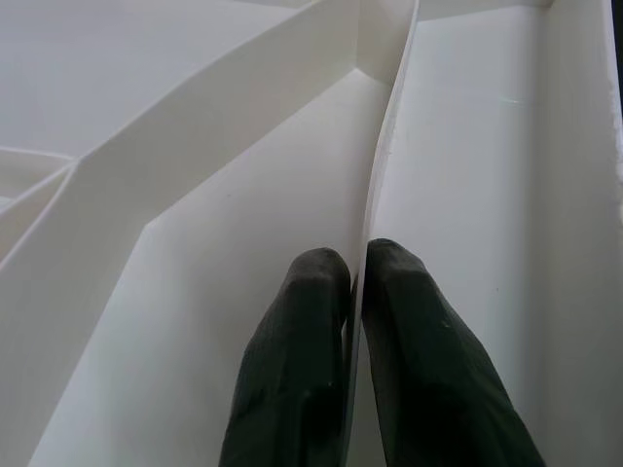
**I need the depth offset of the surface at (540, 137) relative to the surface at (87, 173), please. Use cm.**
The surface at (540, 137) is 3.2 cm farther back.

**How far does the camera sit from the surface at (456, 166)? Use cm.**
14.0 cm.

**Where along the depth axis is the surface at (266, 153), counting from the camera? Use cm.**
15.5 cm.

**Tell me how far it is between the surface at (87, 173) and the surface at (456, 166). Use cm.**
That's roughly 11.7 cm.

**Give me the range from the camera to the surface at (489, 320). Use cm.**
It's roughly 10.8 cm from the lens.

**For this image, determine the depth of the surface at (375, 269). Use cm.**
Depth: 8.1 cm.

